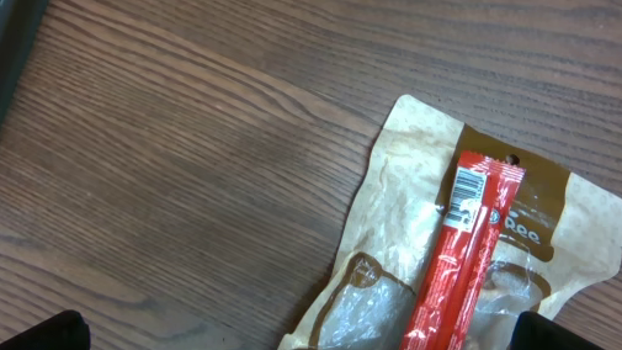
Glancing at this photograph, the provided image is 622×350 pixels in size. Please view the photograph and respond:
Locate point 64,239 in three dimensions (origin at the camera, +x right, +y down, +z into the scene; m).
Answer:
(-0.166, 0.043, 0.259)

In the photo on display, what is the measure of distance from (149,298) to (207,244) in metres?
0.05

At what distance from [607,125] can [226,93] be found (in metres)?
0.24

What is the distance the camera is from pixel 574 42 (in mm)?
260

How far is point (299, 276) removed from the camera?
253 millimetres

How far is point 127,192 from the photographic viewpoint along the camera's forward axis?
0.851 ft

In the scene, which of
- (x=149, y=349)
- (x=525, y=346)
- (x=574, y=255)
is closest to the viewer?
(x=525, y=346)

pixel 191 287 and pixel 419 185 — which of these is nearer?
pixel 419 185

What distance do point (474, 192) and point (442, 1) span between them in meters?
0.13

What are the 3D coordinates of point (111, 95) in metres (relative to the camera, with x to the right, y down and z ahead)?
(-0.133, -0.053, 0.263)

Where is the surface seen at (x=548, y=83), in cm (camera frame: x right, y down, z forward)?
(14.9, -5.7, 25.8)

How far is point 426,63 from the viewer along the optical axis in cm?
26.0

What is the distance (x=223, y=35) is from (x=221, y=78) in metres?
0.03

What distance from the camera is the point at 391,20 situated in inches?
10.32

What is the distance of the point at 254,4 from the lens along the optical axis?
0.868 ft

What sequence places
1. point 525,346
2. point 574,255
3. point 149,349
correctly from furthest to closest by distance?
1. point 149,349
2. point 574,255
3. point 525,346

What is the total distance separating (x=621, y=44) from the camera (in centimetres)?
25.9

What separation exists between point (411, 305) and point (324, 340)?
2.20 inches

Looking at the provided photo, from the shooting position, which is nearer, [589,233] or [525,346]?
[525,346]

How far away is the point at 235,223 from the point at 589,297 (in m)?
0.23

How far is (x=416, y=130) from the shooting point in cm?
25.3

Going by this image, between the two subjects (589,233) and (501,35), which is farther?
(501,35)

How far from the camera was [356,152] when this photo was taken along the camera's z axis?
0.26 metres
